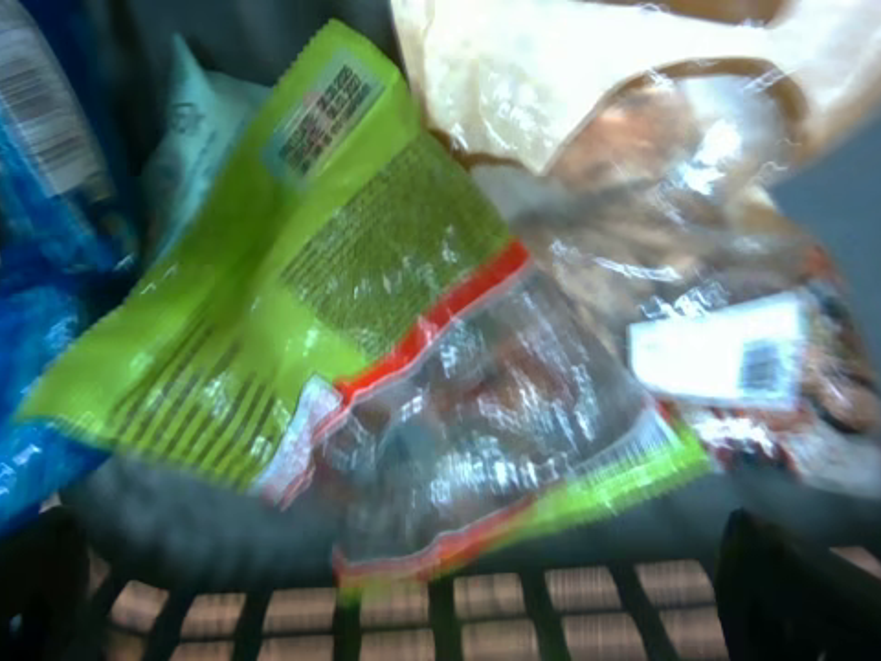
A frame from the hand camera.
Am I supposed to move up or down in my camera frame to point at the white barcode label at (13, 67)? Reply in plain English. In the camera picture, the jaws need to travel toward the white barcode label at (13, 67) by going up.
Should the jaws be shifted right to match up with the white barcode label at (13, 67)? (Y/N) N.
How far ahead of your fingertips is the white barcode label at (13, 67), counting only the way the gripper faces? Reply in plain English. To be level with the white barcode label at (13, 67), the gripper must still advance 108 millimeters.
